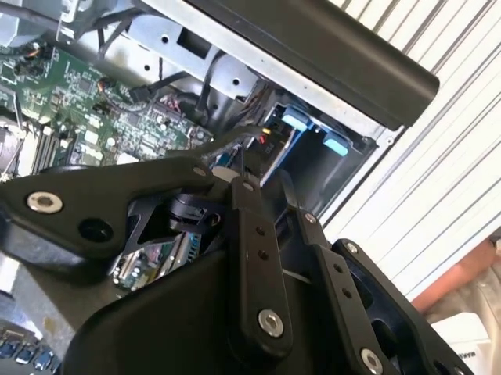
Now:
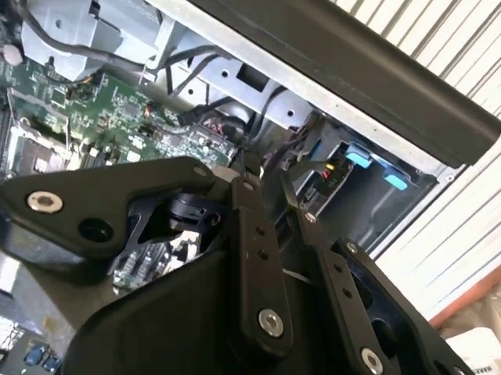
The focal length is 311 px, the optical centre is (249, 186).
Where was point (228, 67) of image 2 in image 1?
[168, 32]
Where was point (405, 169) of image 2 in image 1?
[346, 133]
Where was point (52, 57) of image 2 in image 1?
out of view
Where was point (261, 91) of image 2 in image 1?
[203, 57]
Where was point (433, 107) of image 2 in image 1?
[364, 62]
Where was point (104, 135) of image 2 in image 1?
[59, 114]
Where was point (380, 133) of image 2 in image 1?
[311, 91]
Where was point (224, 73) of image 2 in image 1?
[164, 39]
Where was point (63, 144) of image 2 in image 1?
[15, 122]
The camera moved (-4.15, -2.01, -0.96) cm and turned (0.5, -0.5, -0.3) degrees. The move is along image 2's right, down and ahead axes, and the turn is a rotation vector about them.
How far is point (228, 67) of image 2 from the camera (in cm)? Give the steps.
Match in image 1: (168, 32)
Lens distortion: small
Corrected for the turn = (168, 32) rotated by (-0.5, 0.5, 0.3) degrees = (172, 35)
Parallax in x = 172 - 228 = -56 px
Pixels from centre = 172 - 249 = -77 px
Depth = (focal length * move right - pixels from centre * move ahead) / parallax = (311 * (-4.15) - (-77) * (-0.96)) / (-56) = (-1290.65 - 73.92) / (-56) = -1364.57 / (-56) = 24.4 cm
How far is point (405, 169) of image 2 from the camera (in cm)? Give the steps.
Match in image 1: (346, 133)
Lens distortion: small
Corrected for the turn = (346, 133) rotated by (-0.5, 0.5, 0.3) degrees = (349, 136)
Parallax in x = 349 - 405 = -56 px
Pixels from centre = 349 - 249 = 100 px
Depth = (focal length * move right - pixels from centre * move ahead) / parallax = (311 * (-4.15) - 100 * (-0.96)) / (-56) = (-1290.65 - (-96)) / (-56) = -1194.65 / (-56) = 21.3 cm
